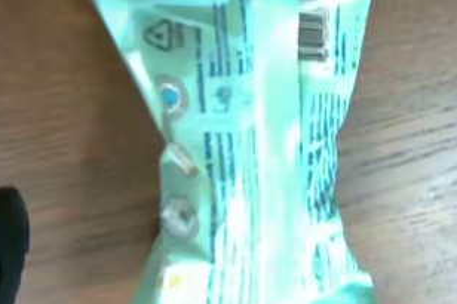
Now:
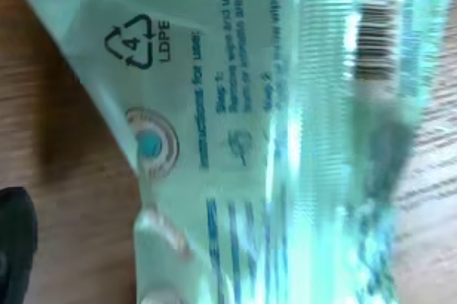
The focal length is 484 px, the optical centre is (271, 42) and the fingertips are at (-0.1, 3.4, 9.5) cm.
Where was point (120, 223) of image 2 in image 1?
[149, 169]
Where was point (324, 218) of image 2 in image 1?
[280, 147]
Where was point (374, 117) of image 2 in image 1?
[314, 86]
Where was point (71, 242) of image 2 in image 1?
[119, 183]
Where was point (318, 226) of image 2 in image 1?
[276, 152]
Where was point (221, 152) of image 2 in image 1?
[213, 101]
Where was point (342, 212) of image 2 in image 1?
[293, 145]
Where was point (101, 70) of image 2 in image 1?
[140, 52]
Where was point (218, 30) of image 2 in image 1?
[211, 26]
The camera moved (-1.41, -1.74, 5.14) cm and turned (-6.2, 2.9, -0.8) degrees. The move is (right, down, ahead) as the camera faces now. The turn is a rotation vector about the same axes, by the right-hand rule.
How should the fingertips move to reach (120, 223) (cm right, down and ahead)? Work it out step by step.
Match in image 1: (149, 169)
Lens distortion: small
Corrected for the turn = (149, 169) rotated by (6.2, -2.9, 0.8) degrees = (124, 114)
Parallax in y = 114 - 223 = -109 px
Pixels from centre = 114 - 42 = 72 px
Depth = (focal length × move down - pixels from centre × move ahead) / parallax = (484 × (-1.74) - 72 × 5.14) / (-109) = (-842.16 - 370.08) / (-109) = -1212.24 / (-109) = 11.1 cm
Right of the camera = (x - centre x) × depth / focal length = (120 - 271) × 11.1 / 484 = -3.5 cm
Down from the camera = (y - centre y) × depth / focal length = (223 - 42) × 11.1 / 484 = 4.2 cm
From the fingertips = (right, down, depth) - fingertips = (-3.5, 4.2, 11.1) - (-0.1, 3.4, 9.5) = (-3.4, 0.8, 1.6) cm
Is that point where the fingertips would close? maybe
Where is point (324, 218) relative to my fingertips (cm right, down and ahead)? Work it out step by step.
Match in image 1: (280, 147)
Lens distortion: small
Corrected for the turn = (280, 147) rotated by (6.2, -2.9, 0.8) degrees = (254, 93)
Parallax in y = 93 - 218 = -125 px
Pixels from centre = 93 - 42 = 51 px
Depth = (focal length × move down - pixels from centre × move ahead) / parallax = (484 × (-1.74) - 51 × 5.14) / (-125) = (-842.16 - 262.14) / (-125) = -1104.3 / (-125) = 8.8 cm
Right of the camera = (x - centre x) × depth / focal length = (324 - 271) × 8.8 / 484 = 1.0 cm
Down from the camera = (y - centre y) × depth / focal length = (218 - 42) × 8.8 / 484 = 3.2 cm
From the fingertips = (right, down, depth) - fingertips = (1.0, 3.2, 8.8) - (-0.1, 3.4, 9.5) = (1.1, -0.2, -0.7) cm
Is that point where the fingertips would close? yes
